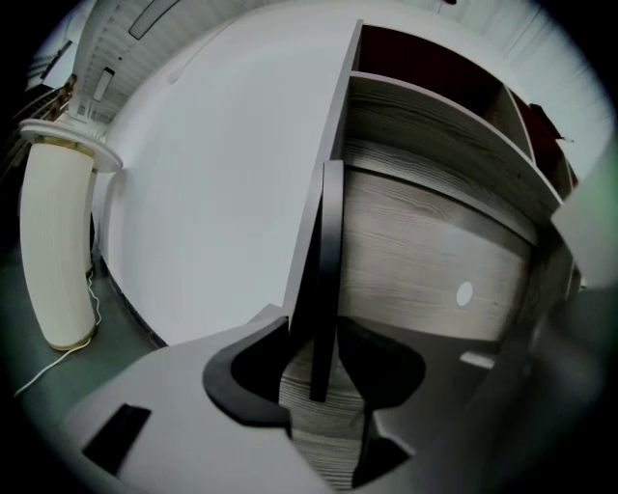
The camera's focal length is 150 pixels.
Q: Depth of the surface at column 266, row 205 from the viewer in centimetres? Answer in a sentence.
A: Relative to the camera, the surface at column 266, row 205 sits at a depth of 27.1 centimeters.
Q: From this vantage point, how far off is the surface at column 216, row 168 in centimetres? Answer in a sentence.
A: The camera sees the surface at column 216, row 168 at a depth of 28.7 centimeters.
Q: I'd like the distance from the camera to the surface at column 282, row 219. Measure in centimetres. Answer in a sentence.
A: The z-distance from the camera to the surface at column 282, row 219 is 26.8 centimeters.
Q: What's the camera's distance to the surface at column 185, row 288 in centimetres? Answer in a sentence.
A: The surface at column 185, row 288 has a depth from the camera of 33.7 centimeters.
Q: Estimate how far from the lens the surface at column 197, row 263 is. Measure in centimetres. Answer in a sentence.
A: The distance between the lens and the surface at column 197, row 263 is 31.7 centimeters.
Q: the depth at the surface at column 207, row 211 in centimetres? Answer in a sentence.
A: The surface at column 207, row 211 sits 29.9 centimeters from the camera.
Q: distance from camera to the surface at column 293, row 198 in centimetres? Answer in a sentence.
A: The surface at column 293, row 198 appears at a camera distance of 26.1 centimeters.
Q: For the log: distance between the surface at column 293, row 198 and the surface at column 207, row 211 in centimetres? Answer in a sentence.
A: The vector from the surface at column 293, row 198 to the surface at column 207, row 211 has a length of 21.5 centimeters.
